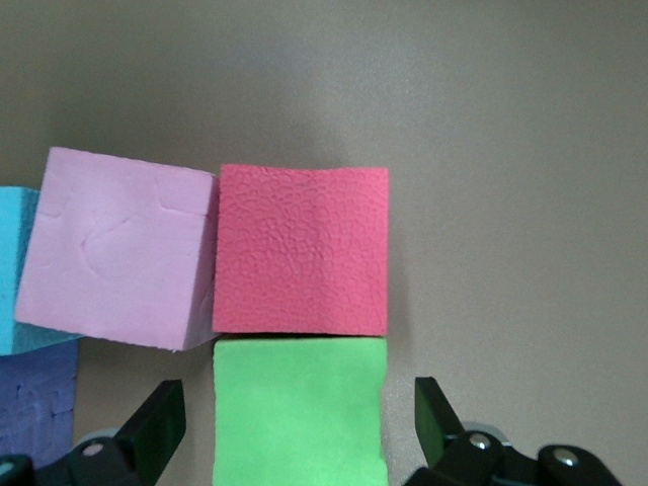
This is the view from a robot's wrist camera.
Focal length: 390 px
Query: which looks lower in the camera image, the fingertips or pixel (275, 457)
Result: pixel (275, 457)
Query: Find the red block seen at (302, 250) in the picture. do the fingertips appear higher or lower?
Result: lower
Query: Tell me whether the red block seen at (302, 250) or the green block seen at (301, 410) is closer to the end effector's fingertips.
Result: green block
